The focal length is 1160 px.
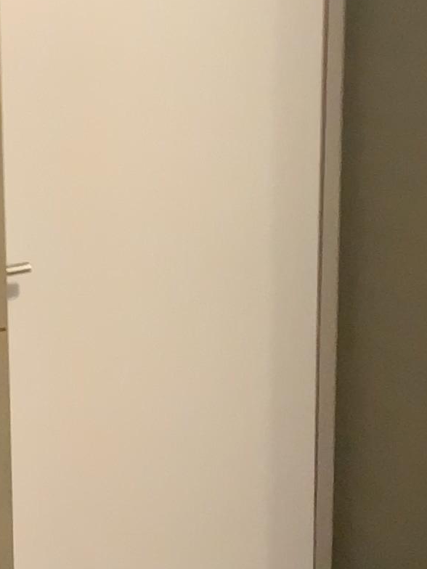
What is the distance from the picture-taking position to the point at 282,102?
2.35 m

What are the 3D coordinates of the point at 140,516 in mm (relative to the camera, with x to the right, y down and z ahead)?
(-146, 461, 2400)

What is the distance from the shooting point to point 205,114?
224 cm

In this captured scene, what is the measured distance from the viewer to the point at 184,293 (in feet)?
7.61

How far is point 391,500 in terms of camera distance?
258 centimetres

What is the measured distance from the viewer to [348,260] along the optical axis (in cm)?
249

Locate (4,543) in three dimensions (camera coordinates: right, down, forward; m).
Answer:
(-0.28, 0.34, 1.60)

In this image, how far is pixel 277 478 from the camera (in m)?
2.60

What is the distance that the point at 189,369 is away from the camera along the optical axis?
2377 millimetres

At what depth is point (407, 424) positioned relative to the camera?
2504mm

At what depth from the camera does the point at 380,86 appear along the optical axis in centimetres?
236
